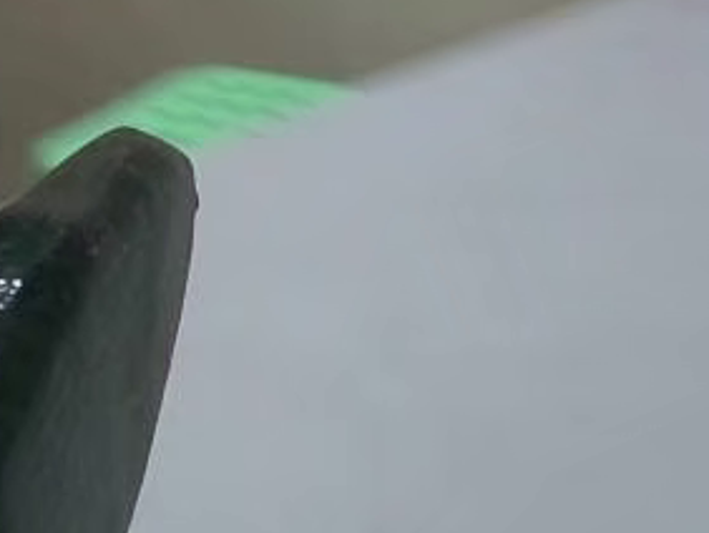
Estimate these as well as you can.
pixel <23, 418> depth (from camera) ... 2.5 in
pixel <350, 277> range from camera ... 13.0 in
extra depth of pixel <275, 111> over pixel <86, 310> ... 31.4 in
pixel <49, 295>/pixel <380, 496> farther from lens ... pixel <380, 496>
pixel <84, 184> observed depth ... 3.3 in
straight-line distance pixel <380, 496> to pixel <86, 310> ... 6.9 in
